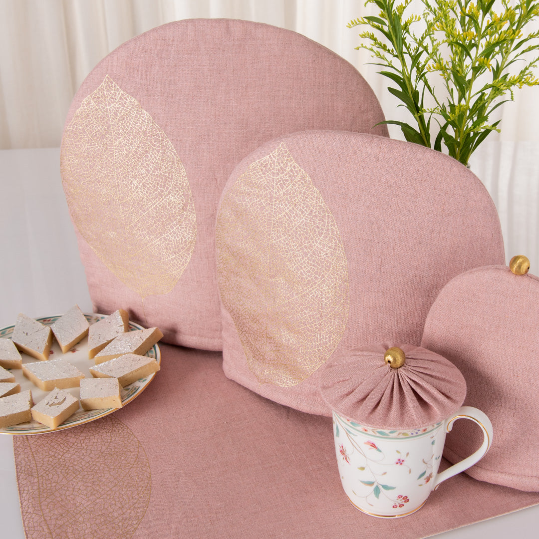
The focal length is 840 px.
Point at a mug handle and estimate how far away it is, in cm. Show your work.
Position in the image: (473, 456)
Edges: (434, 490), (480, 411)
Apparent size = √((480 − 434)² + (490 − 411)²) = 91 px
Real size ≈ 6.4 cm
Depth = focal length × real size / apparent size = 840 × 6.4 / 91 = 59.1 cm
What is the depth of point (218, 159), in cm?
75.8
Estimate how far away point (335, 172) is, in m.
0.663
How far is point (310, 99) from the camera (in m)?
0.736
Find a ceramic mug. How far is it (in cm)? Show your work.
Position in the image: (398, 462)
Edges: (341, 477), (491, 438)
Apparent size = √((491 − 341)² + (477 − 438)²) = 155 px
Real size ≈ 11.1 cm
Depth = focal length × real size / apparent size = 840 × 11.1 / 155 = 60.2 cm
